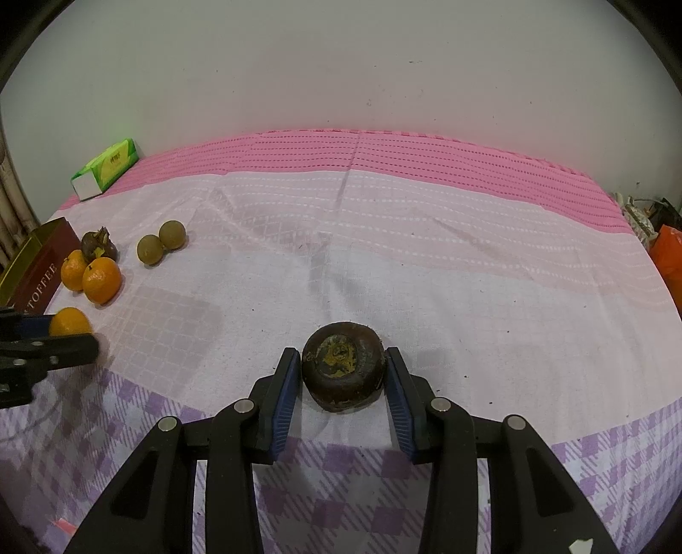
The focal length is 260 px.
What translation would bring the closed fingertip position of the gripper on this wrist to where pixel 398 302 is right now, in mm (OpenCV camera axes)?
(33, -30, 19)

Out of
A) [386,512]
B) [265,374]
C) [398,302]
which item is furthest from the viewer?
[398,302]

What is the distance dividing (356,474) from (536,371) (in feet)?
0.379

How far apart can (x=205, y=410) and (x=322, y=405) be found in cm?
6.0

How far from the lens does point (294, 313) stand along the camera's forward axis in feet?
0.473

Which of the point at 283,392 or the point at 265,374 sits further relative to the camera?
the point at 265,374

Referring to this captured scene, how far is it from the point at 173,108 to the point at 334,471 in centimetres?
53.8

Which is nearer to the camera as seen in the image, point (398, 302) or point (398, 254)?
point (398, 302)

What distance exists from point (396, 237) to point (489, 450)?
15.2cm

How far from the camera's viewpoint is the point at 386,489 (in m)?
0.086

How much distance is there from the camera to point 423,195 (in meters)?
0.222

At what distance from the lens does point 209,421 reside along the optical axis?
0.241 feet

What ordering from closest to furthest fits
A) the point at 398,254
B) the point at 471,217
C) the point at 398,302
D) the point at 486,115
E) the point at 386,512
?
the point at 386,512
the point at 398,302
the point at 398,254
the point at 471,217
the point at 486,115

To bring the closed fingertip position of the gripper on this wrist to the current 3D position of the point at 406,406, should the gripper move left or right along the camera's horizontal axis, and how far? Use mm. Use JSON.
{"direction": "right", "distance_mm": 21}

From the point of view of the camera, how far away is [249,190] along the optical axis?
9.17 inches

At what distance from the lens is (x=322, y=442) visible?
100 mm

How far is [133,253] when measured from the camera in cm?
18.4

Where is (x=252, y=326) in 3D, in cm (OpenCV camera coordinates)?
(-4.9, 2.0, 14.0)

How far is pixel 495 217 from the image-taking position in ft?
0.671

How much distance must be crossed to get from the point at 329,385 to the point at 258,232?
0.442 feet

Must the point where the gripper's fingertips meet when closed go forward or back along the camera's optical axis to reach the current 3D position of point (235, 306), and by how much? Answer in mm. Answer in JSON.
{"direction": "forward", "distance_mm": 19}

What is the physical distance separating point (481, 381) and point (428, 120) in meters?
0.360

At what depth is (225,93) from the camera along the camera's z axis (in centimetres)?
29.6

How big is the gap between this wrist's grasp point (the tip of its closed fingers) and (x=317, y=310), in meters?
0.032

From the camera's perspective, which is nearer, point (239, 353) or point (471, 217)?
point (239, 353)

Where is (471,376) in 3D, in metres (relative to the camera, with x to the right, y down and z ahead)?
(0.069, 0.044, 0.119)

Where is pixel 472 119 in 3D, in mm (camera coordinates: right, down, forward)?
(198, -257, 290)
